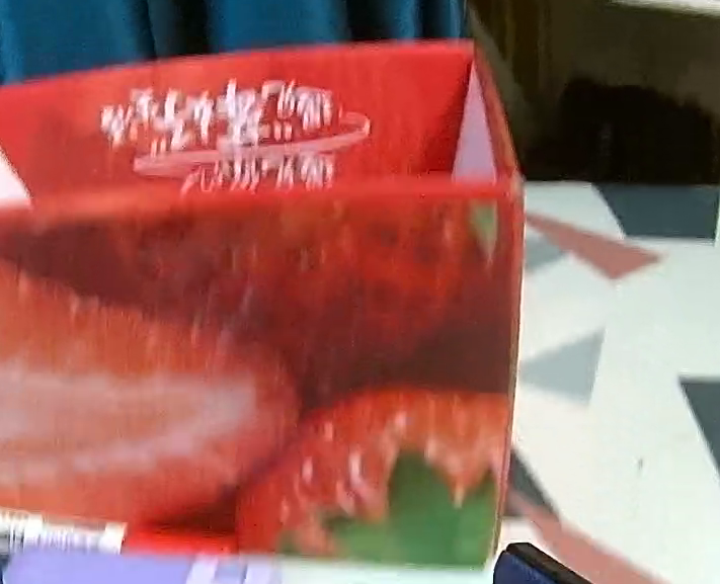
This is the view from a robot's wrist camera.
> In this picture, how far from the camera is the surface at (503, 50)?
Around 37.0 in.
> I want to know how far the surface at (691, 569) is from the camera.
Somewhere near 8.7 in.
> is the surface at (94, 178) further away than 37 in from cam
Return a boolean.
false
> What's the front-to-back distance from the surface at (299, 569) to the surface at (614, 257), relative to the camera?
7.8 in, approximately.
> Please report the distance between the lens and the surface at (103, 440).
The camera is 8.8 in from the surface at (103, 440).
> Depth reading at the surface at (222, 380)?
Approximately 8.1 in.
